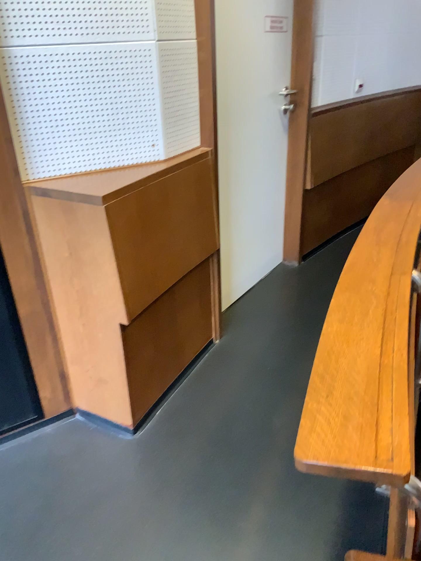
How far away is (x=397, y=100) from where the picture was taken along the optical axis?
3.28 meters

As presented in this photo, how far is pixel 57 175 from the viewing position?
1.46m

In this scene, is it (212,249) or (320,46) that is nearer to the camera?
(212,249)

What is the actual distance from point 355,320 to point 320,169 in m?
2.03

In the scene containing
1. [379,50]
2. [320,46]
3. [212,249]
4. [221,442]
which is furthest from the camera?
[379,50]

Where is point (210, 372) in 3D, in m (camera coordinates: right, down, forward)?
(0.00, 0.41, 1.97)

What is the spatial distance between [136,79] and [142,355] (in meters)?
0.92

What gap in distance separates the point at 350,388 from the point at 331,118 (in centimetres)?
234

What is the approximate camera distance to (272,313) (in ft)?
7.77

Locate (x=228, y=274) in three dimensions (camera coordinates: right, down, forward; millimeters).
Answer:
(89, -2, 2248)

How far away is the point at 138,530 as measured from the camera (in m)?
1.33

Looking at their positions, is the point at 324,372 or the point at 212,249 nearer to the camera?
the point at 324,372

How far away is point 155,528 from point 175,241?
35.7 inches

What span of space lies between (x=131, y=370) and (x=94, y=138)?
79cm

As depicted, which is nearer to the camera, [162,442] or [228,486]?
[228,486]

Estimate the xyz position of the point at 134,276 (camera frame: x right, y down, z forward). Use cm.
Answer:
(-24, 1, 146)

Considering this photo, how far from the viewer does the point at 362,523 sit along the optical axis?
4.44 ft

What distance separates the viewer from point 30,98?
1333mm

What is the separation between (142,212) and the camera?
145cm

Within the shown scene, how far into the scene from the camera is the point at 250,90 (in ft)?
7.05

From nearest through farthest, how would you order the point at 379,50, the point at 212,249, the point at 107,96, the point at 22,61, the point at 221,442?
1. the point at 22,61
2. the point at 107,96
3. the point at 221,442
4. the point at 212,249
5. the point at 379,50

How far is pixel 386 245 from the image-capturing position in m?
1.18

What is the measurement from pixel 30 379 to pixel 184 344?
61 cm
